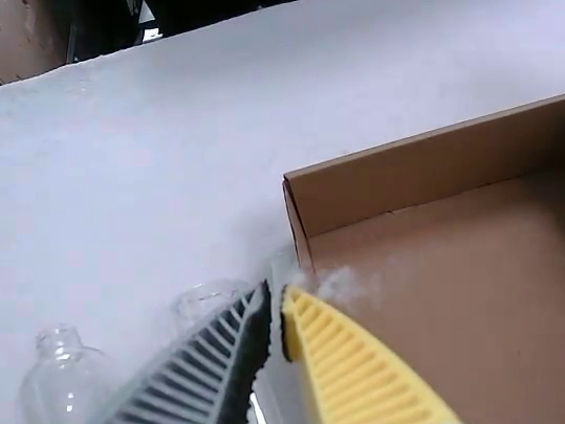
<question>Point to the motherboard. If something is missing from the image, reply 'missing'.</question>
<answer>missing</answer>
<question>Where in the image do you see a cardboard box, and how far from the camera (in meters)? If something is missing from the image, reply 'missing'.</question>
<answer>438,170, 0.238 m</answer>
